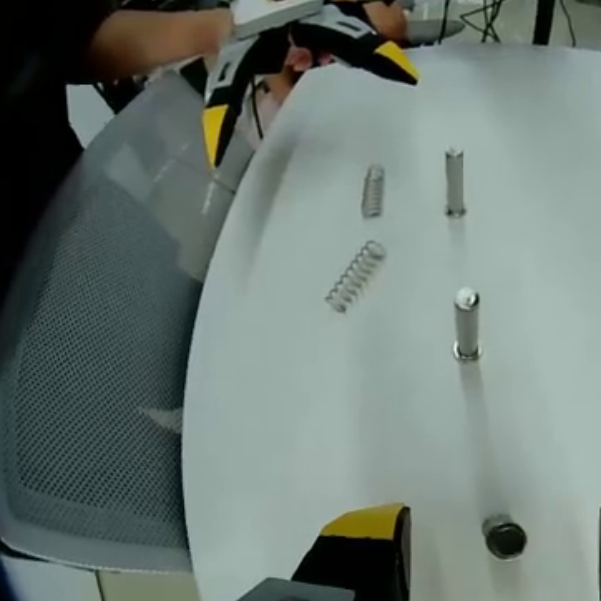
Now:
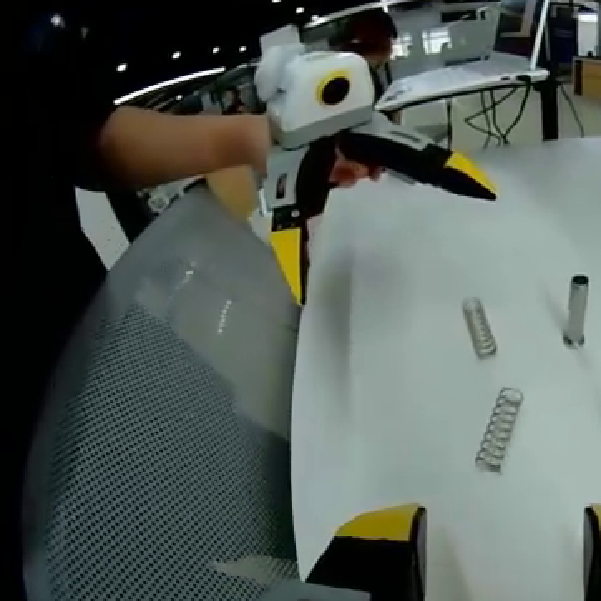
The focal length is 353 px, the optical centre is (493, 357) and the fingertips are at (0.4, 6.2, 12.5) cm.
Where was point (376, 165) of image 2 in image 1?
[321, 51]
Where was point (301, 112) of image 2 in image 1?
[251, 7]
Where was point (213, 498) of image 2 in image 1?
[145, 349]
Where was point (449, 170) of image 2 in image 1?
[377, 56]
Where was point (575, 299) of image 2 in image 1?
[451, 171]
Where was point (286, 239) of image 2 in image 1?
[215, 115]
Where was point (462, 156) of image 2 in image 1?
[396, 45]
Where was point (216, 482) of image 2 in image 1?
[148, 333]
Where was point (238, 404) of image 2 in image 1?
[177, 259]
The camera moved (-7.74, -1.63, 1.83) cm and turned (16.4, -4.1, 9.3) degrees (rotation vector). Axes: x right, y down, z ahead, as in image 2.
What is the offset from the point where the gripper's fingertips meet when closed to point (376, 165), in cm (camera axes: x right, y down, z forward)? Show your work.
In image 1: (321, 51)
Lens distortion: too large to triangulate
Depth by eye: about 24.0 cm
Right of the camera: about -9.3 cm
Down from the camera: about -15.3 cm
Offset = (right, down, depth) - fingertips = (-9.3, -15.3, 24.0) - (0.4, 6.2, 12.5) = (-9.7, -21.5, 11.5) cm
Between the fingers? no
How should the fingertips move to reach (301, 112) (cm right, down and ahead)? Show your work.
In image 1: (251, 7)
Lens distortion: too large to triangulate
Depth by eye: about 16.7 cm
Right of the camera: about -12.9 cm
Down from the camera: about -16.5 cm
Offset = (right, down, depth) - fingertips = (-12.9, -16.5, 16.7) - (0.4, 6.2, 12.5) = (-13.3, -22.7, 4.2) cm
Between the fingers? no
